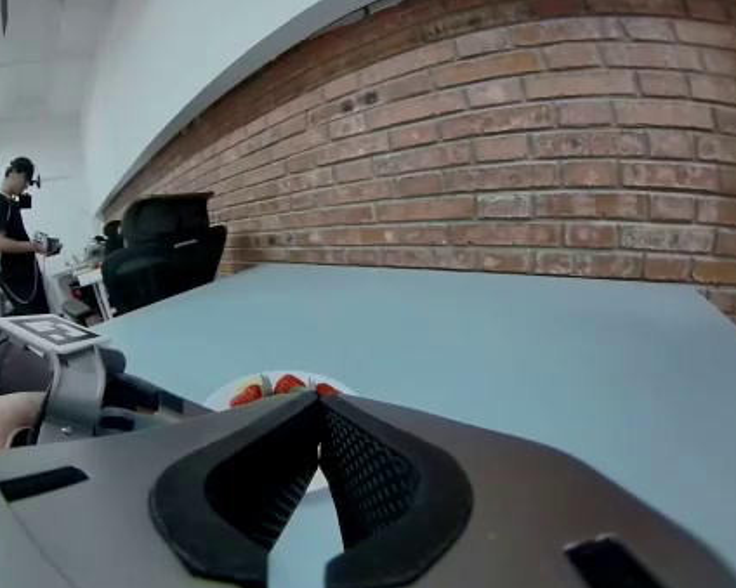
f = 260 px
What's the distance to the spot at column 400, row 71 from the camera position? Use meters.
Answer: 0.481
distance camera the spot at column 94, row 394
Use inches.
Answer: 3.8
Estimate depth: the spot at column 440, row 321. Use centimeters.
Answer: 40.4
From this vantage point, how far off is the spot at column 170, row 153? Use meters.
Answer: 1.035
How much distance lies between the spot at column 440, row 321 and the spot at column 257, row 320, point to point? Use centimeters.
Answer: 31.8
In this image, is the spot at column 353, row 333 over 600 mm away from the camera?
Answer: no
